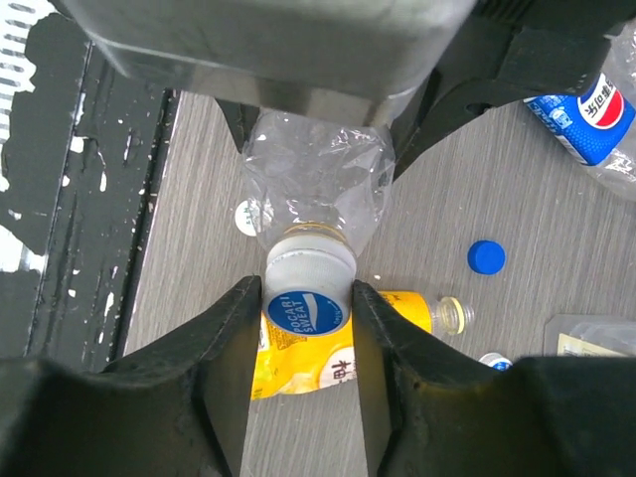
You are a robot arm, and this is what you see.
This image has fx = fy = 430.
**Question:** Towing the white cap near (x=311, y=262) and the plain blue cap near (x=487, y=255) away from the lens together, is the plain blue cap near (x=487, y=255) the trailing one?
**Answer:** no

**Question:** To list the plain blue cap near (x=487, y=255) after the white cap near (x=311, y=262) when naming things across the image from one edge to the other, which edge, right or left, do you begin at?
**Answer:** left

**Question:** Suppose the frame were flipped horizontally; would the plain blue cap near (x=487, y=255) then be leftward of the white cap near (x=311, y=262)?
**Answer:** yes

